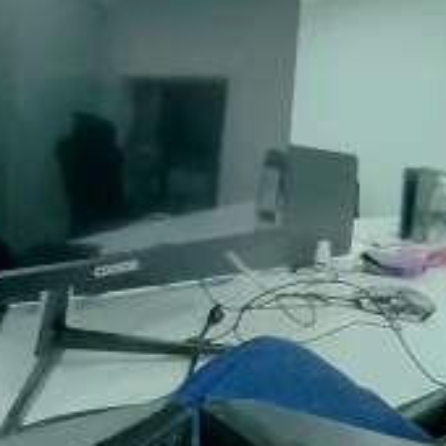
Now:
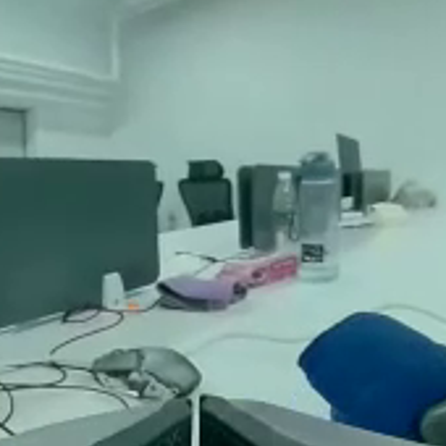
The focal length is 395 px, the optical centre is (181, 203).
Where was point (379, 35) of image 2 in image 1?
out of view
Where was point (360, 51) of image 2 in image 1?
out of view
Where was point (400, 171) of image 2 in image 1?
out of view
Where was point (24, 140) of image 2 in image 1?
hidden
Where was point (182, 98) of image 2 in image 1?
[317, 97]
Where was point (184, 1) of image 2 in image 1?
[325, 2]
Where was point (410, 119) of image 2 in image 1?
out of view
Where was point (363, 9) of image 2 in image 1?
out of view
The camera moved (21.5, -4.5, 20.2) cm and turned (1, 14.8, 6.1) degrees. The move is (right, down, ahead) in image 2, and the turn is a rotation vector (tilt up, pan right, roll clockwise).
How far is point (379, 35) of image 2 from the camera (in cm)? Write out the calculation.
Match in image 1: out of view, so can't triangulate
Depth by eye ≈ 265.7 cm
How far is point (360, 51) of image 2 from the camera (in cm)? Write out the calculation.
Match in image 1: out of view, so can't triangulate
Depth by eye ≈ 274.2 cm
